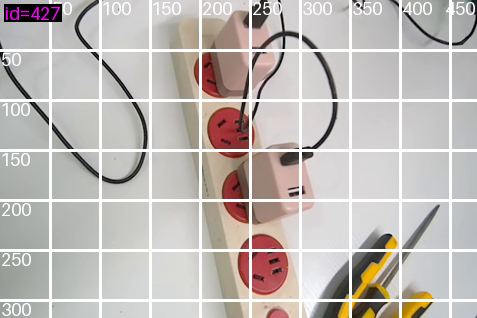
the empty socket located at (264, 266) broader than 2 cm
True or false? True
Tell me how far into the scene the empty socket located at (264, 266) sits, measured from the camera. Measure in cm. 24.3
